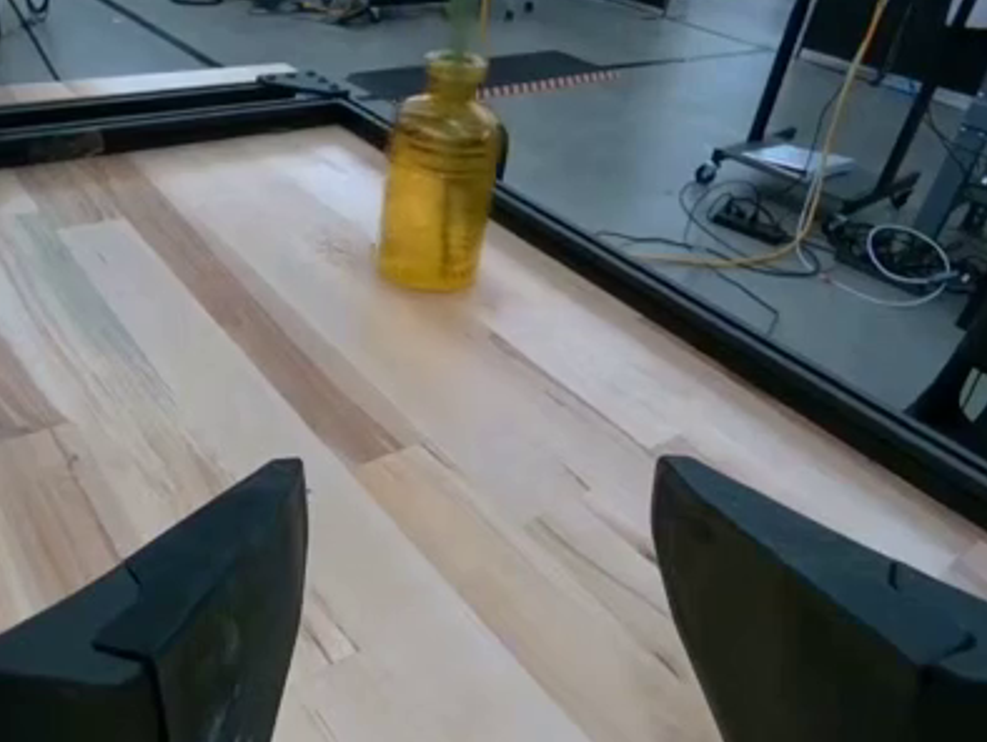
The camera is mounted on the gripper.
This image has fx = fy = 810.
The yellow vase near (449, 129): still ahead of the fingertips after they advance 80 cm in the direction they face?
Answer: nope
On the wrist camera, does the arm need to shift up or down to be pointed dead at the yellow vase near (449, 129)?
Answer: up
